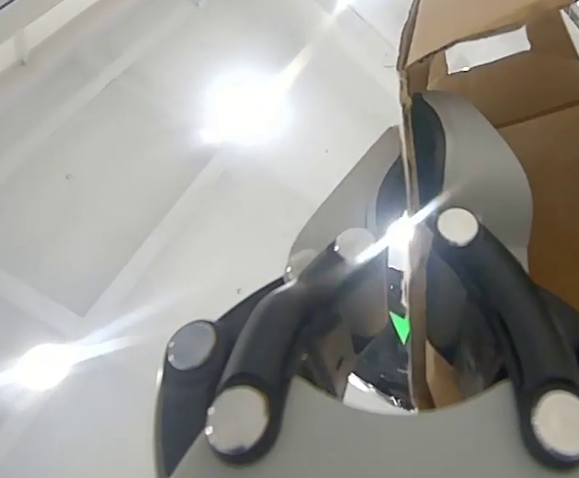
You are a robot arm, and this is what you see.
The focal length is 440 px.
Operator: What distance is point <328, 222> from the camera at, in m? Leave out the unit.
Robot: 0.10
Operator: How distant is point <335, 94> from point <28, 372>, in m? Leave out the unit.
Robot: 3.64
Operator: the camera and point <335, 94> less than 6 meters apart?
Robot: yes
